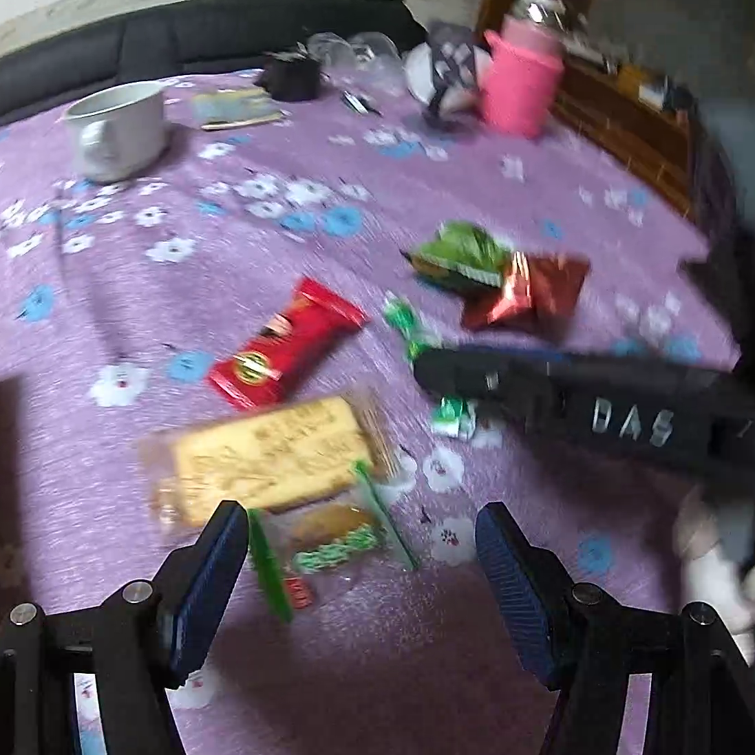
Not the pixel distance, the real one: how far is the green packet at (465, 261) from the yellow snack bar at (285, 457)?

125 millimetres

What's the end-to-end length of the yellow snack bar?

71 millimetres

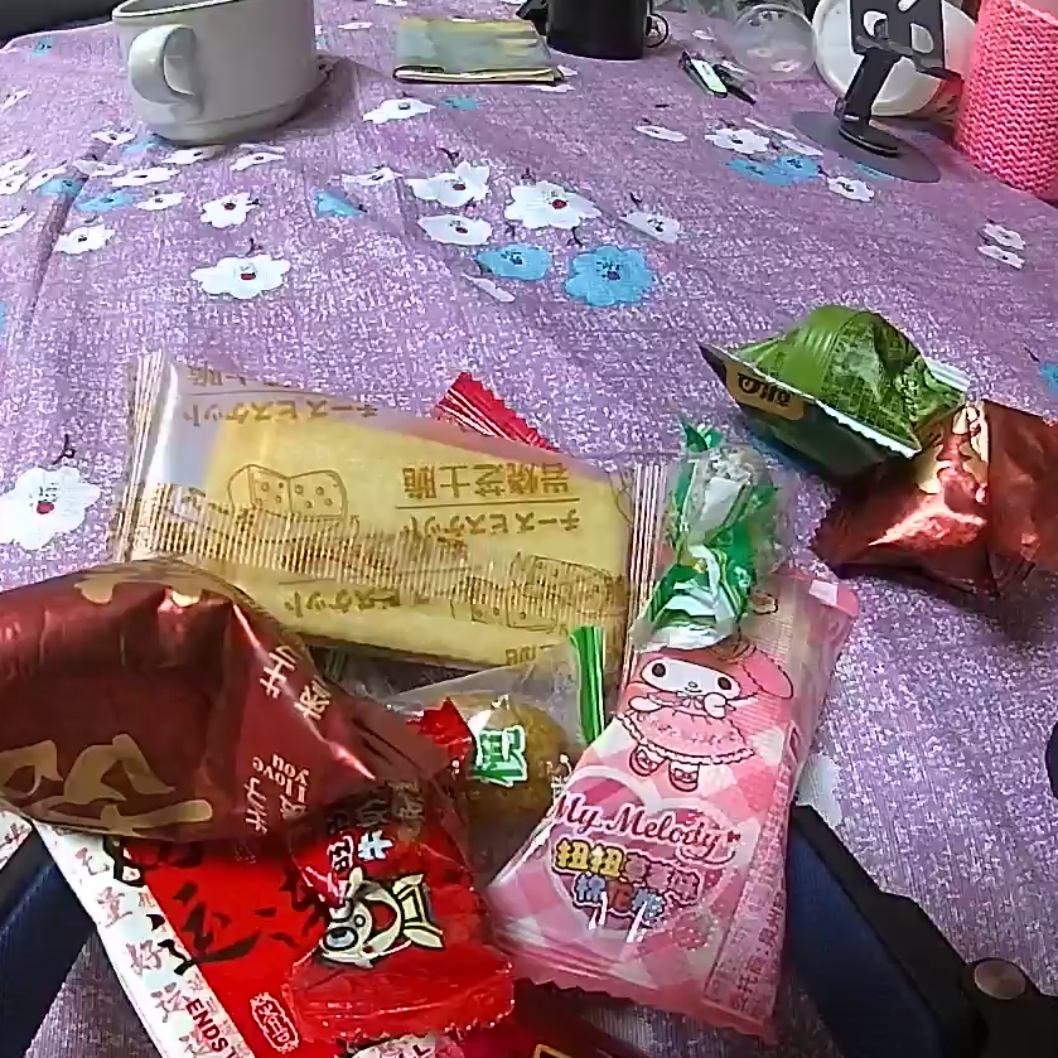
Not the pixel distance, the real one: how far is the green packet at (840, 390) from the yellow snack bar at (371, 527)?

97 millimetres

